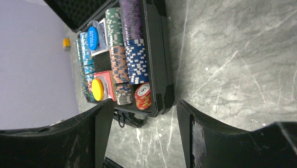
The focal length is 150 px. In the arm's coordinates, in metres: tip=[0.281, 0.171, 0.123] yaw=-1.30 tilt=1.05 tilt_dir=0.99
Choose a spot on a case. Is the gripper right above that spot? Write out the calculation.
Case: pixel (159, 52)
Spot straight below the gripper: (206, 87)
Offset right in the image ≈ -0.062 m
Offset up in the image ≈ 0.050 m
Image right, in the arm's axes = (cos(yaw), sin(yaw)) = (cos(-1.30), sin(-1.30)) = (0.267, -0.964)
Image up, in the arm's axes = (-sin(yaw), cos(yaw)) = (0.964, 0.267)
Move = offset right × image right + offset up × image up = -0.062 × (0.267, -0.964) + 0.050 × (0.964, 0.267) = (0.032, 0.073) m
New position = tip + move = (0.281, 0.171) + (0.032, 0.073) = (0.313, 0.244) m
Distance to move = √(0.032² + 0.073²) = 0.080 m
Lined up (within 0.02 m)? 0.080 ≥ 0.02, so no
